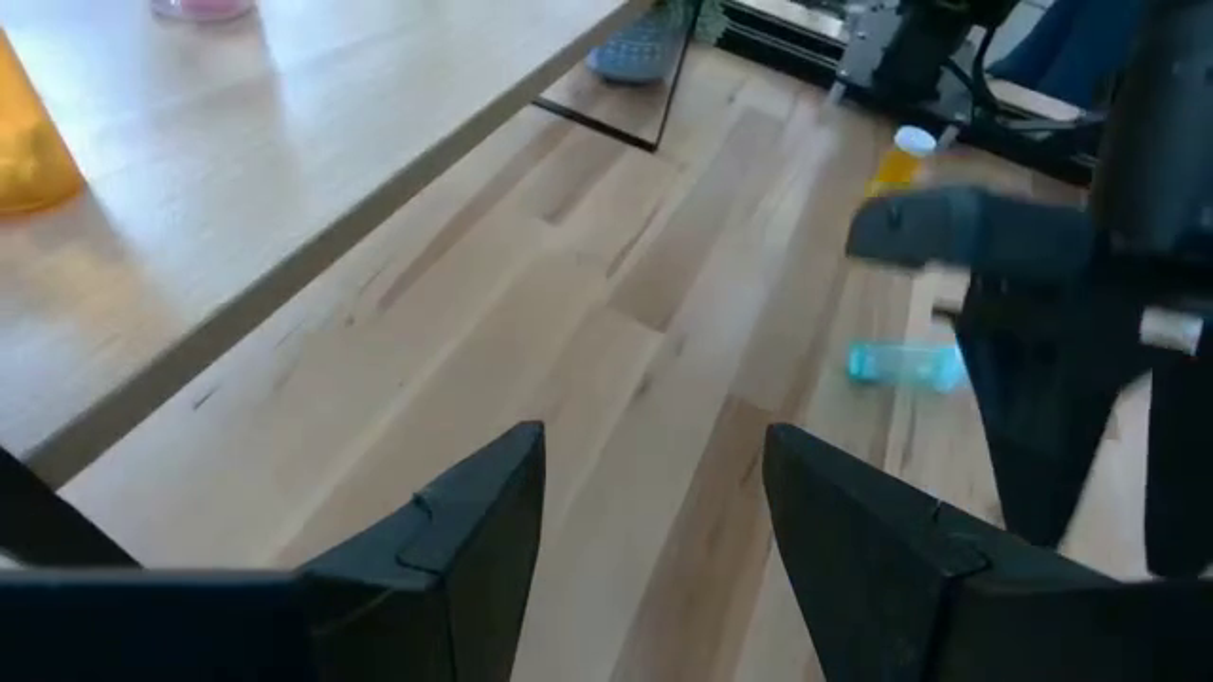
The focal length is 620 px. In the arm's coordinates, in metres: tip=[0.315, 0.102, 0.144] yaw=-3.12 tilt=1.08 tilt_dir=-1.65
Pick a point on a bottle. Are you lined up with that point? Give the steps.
Bottle: at (40, 173)
Going straight down, the gripper lands at: (566, 677)
Offset right in the picture ≈ -0.136 m
Offset up in the picture ≈ 0.058 m
Picture right, in the arm's axes = (cos(yaw), sin(yaw)) = (cos(-3.12), sin(-3.12)) = (-1.000, -0.022)
Picture up, in the arm's axes = (-sin(yaw), cos(yaw)) = (0.022, -1.000)
Move = offset right * picture right + offset up * picture up = -0.136 * (-1.000, -0.022) + 0.058 * (0.022, -1.000) = (0.137, -0.055) m
Target = tip + move = (0.315, 0.102) + (0.137, -0.055) = (0.452, 0.047) m
Length of the move = sqrt(0.137^2 + (-0.055)^2) = 0.148 m
Lined up (within 0.02 m)? 0.148 >= 0.02, so no
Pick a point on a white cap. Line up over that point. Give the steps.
White cap: at (916, 143)
Going straight down, the gripper lands at: (566, 677)
Offset right in the picture ≈ 0.219 m
Offset up in the picture ≈ 0.322 m
Picture right, in the arm's axes = (cos(yaw), sin(yaw)) = (cos(-3.12), sin(-3.12)) = (-1.000, -0.022)
Picture up, in the arm's axes = (-sin(yaw), cos(yaw)) = (0.022, -1.000)
Move = offset right * picture right + offset up * picture up = 0.219 * (-1.000, -0.022) + 0.322 * (0.022, -1.000) = (-0.212, -0.327) m
Target = tip + move = (0.315, 0.102) + (-0.212, -0.327) = (0.103, -0.225) m
Length of the move = sqrt((-0.212)^2 + (-0.327)^2) = 0.390 m
Lined up before moving (within 0.02 m)? 0.390 >= 0.02, so no
